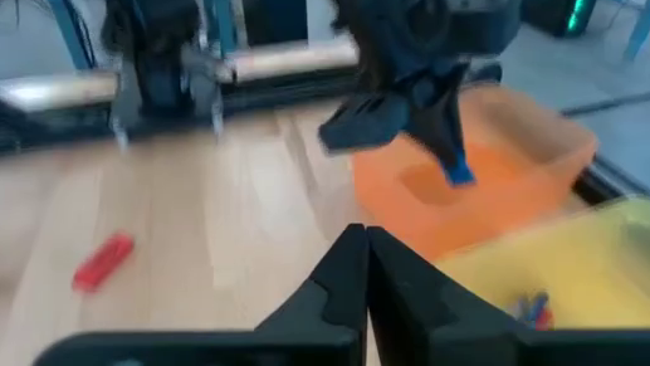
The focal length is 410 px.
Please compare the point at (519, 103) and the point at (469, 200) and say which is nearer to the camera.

the point at (469, 200)

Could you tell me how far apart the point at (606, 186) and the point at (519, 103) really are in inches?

roughly 4.4 in

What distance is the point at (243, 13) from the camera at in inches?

roughly 73.8 in

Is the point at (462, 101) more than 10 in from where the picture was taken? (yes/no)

yes

